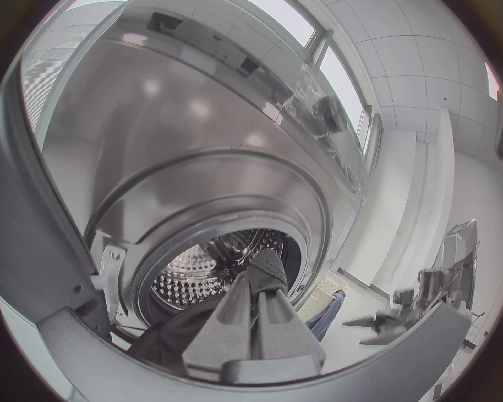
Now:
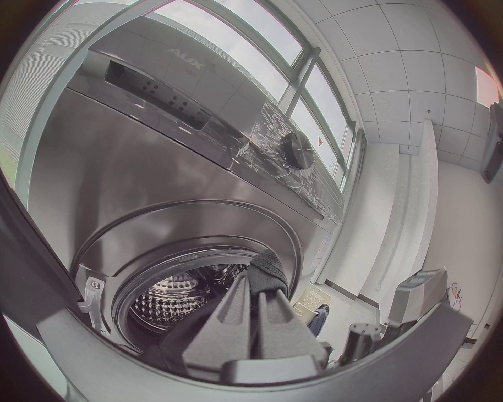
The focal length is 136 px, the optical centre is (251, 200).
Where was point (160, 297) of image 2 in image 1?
[178, 280]
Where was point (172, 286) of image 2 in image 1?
[191, 267]
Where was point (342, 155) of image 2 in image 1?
[359, 140]
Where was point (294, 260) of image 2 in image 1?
[323, 234]
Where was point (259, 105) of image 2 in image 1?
[298, 65]
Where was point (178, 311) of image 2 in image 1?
[197, 292]
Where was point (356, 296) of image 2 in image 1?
[368, 286]
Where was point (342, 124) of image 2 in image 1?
[357, 109]
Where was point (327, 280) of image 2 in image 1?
[340, 269]
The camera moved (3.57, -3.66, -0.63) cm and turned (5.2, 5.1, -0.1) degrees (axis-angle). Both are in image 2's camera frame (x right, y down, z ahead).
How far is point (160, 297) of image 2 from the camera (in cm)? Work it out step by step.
Same point in image 1: (178, 280)
Lens distortion: too large to triangulate
Depth by eye: about 38.4 cm
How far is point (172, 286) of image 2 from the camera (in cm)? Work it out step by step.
Same point in image 1: (191, 267)
Lens distortion: too large to triangulate
Depth by eye: about 43.3 cm
